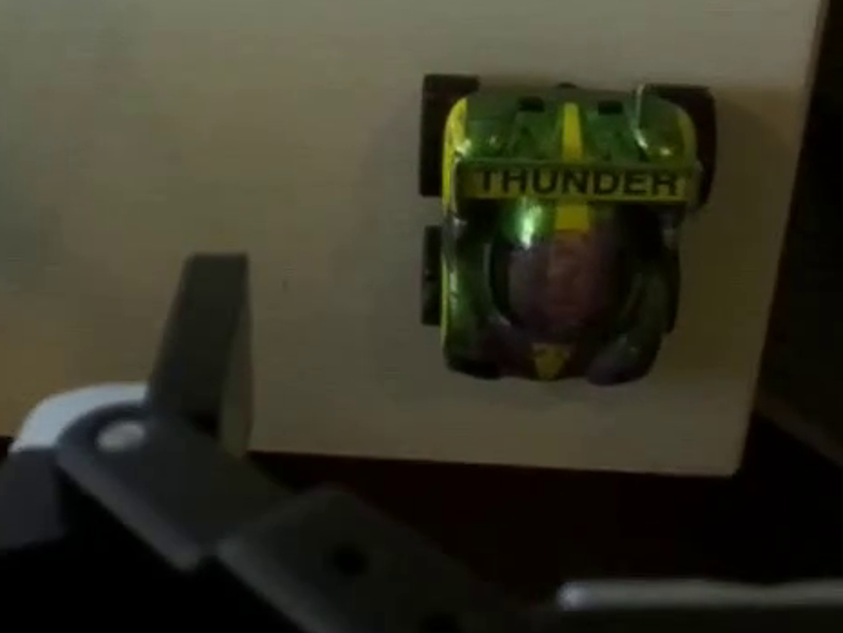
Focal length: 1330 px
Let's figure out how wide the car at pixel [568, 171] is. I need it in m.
0.054 m
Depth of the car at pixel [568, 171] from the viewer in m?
0.272 m
